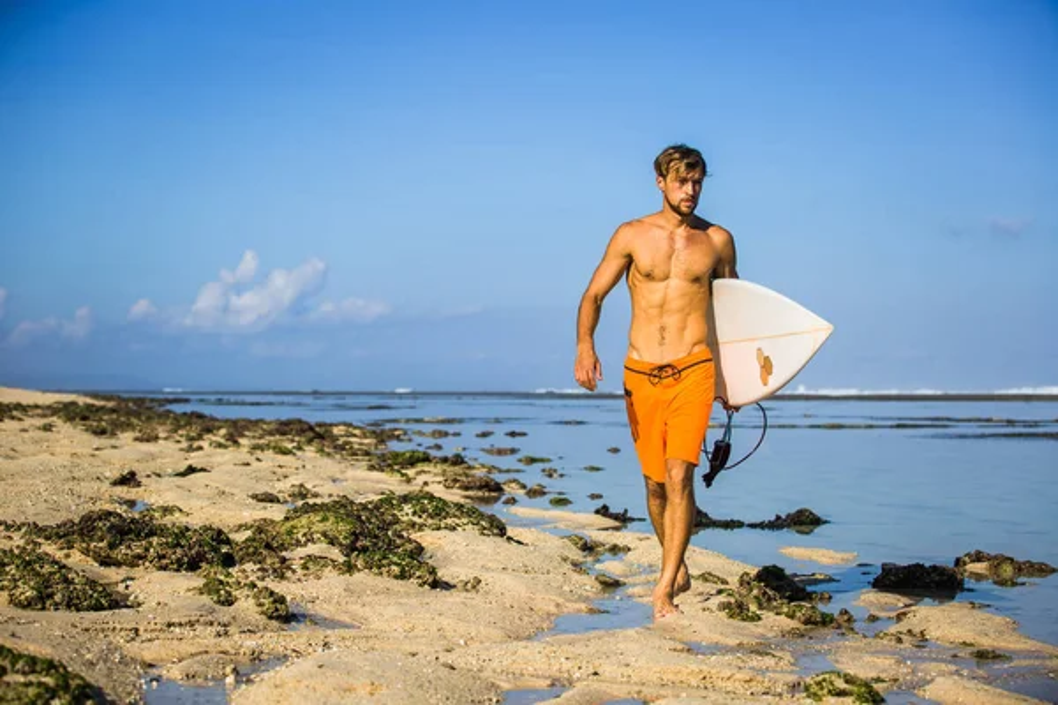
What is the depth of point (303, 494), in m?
11.57
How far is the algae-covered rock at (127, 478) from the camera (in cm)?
1136.7
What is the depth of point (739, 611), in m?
6.68
